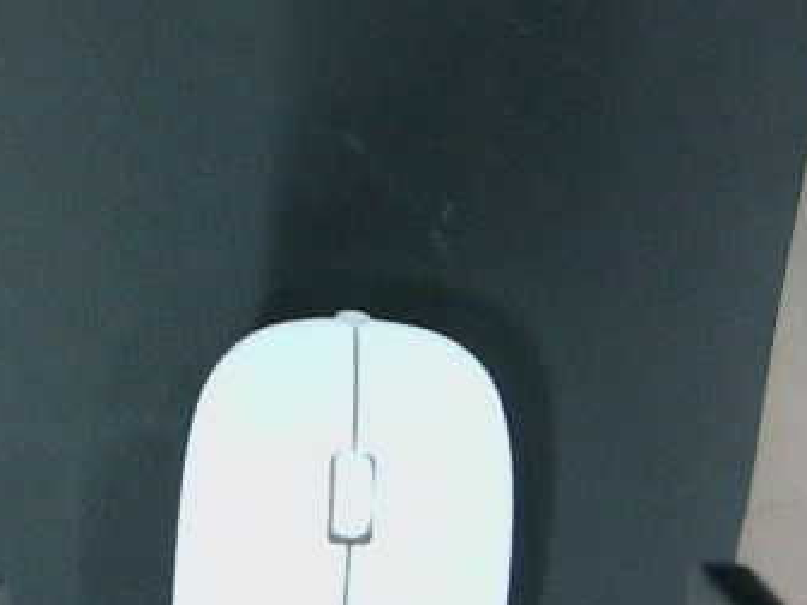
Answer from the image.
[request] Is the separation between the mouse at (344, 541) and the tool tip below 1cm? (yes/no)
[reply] No.
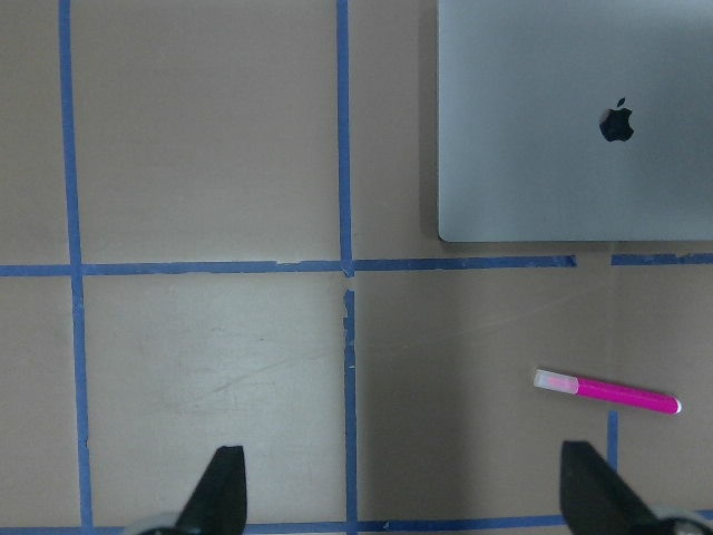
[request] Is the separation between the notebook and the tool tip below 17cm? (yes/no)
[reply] No.
